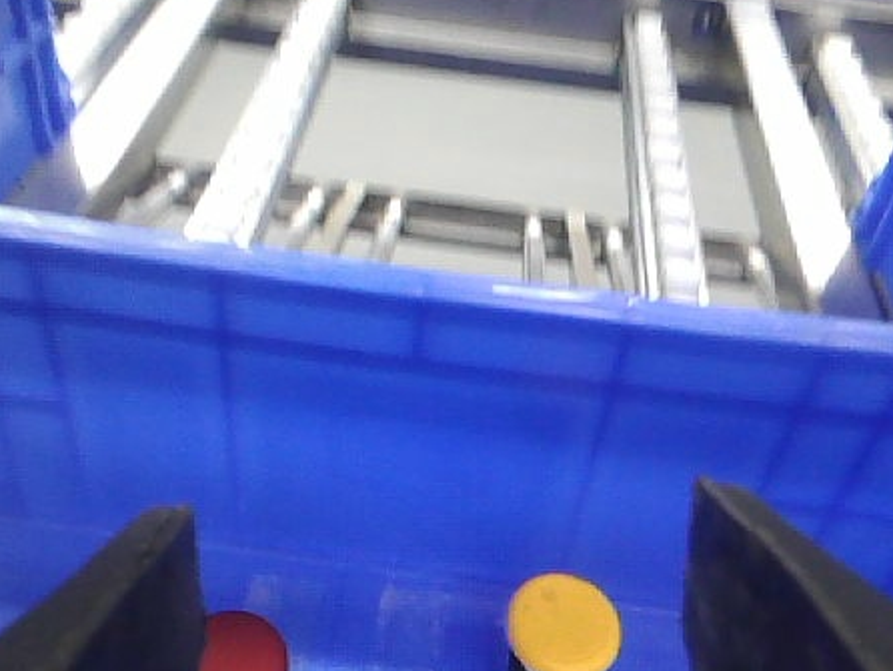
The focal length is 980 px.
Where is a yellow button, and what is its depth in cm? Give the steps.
Position in the image: (563, 623)
Edges: (509, 628), (619, 628)
Size in the image = 619 − 509 = 110 px
Physical size ≈ 3.6 cm
Depth = focal length × physical size / size in the image = 980 × 3.6 / 110 = 32.1 cm
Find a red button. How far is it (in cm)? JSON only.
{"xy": [243, 657], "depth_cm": 30.7}
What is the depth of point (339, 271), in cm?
31.7
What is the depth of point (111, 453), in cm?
38.3
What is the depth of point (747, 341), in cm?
31.2
